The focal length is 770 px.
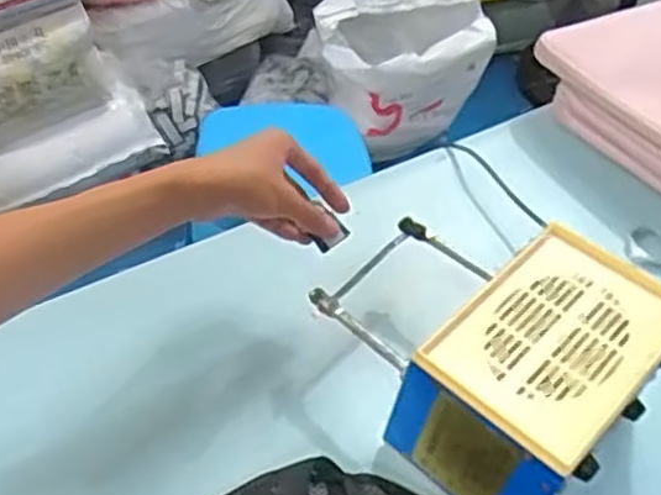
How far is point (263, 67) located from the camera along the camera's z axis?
5.462ft

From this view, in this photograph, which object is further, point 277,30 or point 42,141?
point 277,30

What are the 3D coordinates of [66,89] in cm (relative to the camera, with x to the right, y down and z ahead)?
(-46.4, -27.7, 127.8)

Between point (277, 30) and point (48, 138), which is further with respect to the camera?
point (277, 30)

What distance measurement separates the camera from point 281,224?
0.652 metres

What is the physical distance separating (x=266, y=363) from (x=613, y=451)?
0.261 meters

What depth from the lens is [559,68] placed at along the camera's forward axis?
2.883ft

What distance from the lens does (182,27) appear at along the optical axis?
1477mm

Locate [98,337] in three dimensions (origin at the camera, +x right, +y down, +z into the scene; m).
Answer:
(-0.202, 0.078, 0.651)

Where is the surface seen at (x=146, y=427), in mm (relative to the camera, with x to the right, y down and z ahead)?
(-148, 141, 611)

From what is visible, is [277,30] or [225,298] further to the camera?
[277,30]

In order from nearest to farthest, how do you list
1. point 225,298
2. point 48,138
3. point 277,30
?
point 225,298, point 48,138, point 277,30

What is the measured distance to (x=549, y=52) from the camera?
880 mm

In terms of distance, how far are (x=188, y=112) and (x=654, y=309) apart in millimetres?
1075

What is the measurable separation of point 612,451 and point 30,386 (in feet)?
1.466

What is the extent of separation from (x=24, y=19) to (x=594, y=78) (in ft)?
2.911

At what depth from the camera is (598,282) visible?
0.615 metres

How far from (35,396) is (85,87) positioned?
84.8 cm

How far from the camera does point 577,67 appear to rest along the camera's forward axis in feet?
2.820

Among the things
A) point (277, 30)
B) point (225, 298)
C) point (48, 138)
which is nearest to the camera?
point (225, 298)

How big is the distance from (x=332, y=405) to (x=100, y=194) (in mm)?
262

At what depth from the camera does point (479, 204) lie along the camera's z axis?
839 millimetres

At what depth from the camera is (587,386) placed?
0.554 m
